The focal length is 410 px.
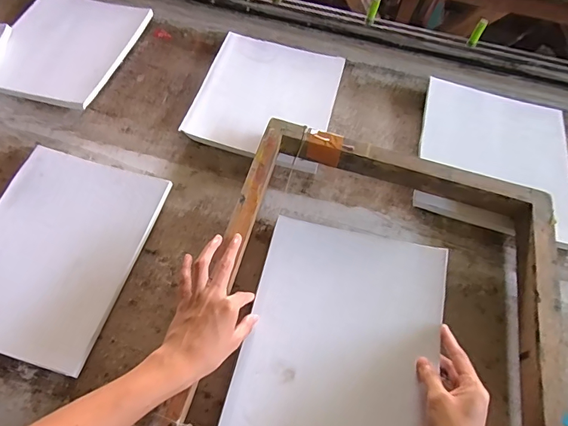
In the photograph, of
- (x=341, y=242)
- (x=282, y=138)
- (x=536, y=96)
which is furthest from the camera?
(x=536, y=96)

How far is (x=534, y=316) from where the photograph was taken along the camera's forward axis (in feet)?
1.67

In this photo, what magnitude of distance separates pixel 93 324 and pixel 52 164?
24.9cm

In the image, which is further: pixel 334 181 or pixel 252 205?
pixel 334 181

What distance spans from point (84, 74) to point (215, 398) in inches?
22.17

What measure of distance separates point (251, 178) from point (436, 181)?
0.865ft

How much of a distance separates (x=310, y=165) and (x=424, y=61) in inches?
13.93

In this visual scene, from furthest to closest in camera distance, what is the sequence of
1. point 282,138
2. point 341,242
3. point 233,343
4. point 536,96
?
1. point 536,96
2. point 282,138
3. point 341,242
4. point 233,343

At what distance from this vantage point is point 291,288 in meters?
0.51

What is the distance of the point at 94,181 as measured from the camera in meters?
0.56

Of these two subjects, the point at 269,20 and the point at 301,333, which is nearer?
the point at 301,333

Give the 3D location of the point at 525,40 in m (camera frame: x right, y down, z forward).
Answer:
(0.991, -0.718, 1.819)

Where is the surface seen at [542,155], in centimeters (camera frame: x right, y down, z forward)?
(38.9, -8.8, 67.0)

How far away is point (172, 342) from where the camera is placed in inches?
15.65

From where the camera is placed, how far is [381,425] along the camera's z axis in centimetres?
44.0

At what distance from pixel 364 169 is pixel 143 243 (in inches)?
13.04

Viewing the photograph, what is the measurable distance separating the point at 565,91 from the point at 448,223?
0.41 meters

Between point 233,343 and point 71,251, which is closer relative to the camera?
point 233,343

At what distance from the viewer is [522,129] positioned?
2.278 ft

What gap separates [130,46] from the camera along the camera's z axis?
72.6cm

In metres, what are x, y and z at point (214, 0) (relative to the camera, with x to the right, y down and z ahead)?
(-0.144, -0.433, 0.823)

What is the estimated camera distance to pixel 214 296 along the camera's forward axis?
432 millimetres

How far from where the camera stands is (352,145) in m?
0.60
